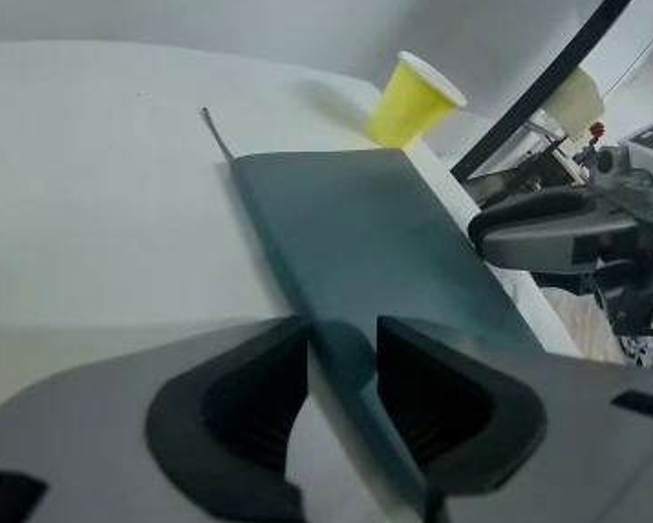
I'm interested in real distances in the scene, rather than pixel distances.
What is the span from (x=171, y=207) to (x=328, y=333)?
93mm

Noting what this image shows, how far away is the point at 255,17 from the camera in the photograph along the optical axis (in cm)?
31.0

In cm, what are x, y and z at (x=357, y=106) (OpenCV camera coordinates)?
(3.2, -15.9, 25.3)

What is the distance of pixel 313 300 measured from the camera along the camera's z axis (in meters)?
0.128

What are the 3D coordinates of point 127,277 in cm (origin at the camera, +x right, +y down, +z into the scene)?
(-7.9, 1.0, 10.0)

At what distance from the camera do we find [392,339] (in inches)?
3.87

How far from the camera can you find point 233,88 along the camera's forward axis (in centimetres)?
17.8

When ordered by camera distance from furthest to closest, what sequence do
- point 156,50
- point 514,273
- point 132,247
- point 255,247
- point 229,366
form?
point 514,273, point 156,50, point 255,247, point 132,247, point 229,366

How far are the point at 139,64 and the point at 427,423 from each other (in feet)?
0.847

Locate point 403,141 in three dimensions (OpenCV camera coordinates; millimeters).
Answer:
(72, -109, 233)

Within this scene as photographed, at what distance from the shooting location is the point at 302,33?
372 millimetres

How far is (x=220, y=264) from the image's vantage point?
0.122 meters

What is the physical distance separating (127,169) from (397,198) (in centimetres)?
14.8

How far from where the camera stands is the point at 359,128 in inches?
9.20

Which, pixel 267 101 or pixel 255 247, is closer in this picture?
pixel 255 247

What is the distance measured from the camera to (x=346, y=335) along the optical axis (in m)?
0.127

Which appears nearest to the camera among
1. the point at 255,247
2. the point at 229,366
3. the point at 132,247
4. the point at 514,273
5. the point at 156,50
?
the point at 229,366

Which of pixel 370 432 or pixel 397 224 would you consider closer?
pixel 370 432

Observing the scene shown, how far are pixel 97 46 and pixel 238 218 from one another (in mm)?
183

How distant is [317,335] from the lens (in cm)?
13.0

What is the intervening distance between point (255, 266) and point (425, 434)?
0.095 meters

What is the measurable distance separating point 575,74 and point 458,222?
0.422m

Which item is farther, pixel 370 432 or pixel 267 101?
pixel 267 101
